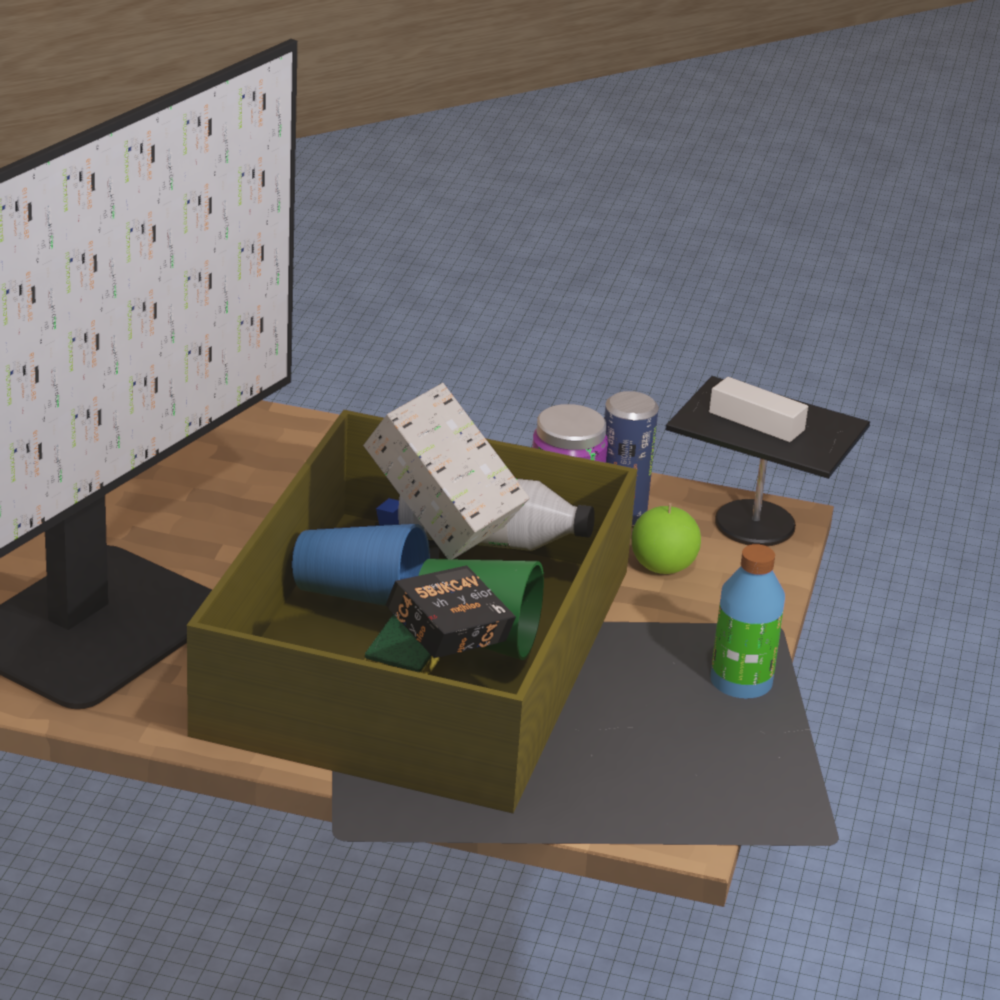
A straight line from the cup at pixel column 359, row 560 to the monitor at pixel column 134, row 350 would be one foot long.
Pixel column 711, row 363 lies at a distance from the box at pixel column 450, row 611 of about seven feet.
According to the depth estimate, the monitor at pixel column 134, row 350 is seven feet from the camera.
